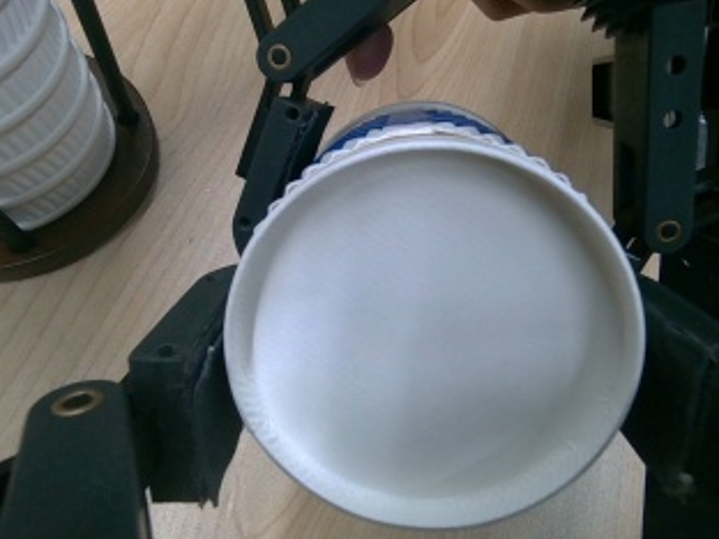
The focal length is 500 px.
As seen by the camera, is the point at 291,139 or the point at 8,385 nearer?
the point at 291,139

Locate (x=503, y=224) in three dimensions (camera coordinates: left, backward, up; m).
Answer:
(-0.020, -0.068, 0.006)

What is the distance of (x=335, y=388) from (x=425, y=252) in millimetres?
24

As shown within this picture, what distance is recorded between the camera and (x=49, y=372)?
168 mm

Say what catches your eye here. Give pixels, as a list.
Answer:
- round wire holder [17,238]

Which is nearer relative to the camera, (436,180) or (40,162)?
(436,180)

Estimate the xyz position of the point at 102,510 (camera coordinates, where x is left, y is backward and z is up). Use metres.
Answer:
(0.025, -0.049, -0.023)

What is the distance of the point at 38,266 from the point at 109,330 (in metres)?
0.034

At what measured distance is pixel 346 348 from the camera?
73 millimetres

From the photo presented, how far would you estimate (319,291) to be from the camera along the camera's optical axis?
71 mm

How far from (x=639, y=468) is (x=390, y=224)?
16.0 cm

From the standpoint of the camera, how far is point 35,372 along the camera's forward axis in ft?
0.549

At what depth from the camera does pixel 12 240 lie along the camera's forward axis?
0.546 feet

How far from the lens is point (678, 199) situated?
3.85 inches

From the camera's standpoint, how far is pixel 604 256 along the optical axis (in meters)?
0.068

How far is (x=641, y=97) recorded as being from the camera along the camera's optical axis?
9.5 cm

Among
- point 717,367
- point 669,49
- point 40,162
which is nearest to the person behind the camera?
point 717,367
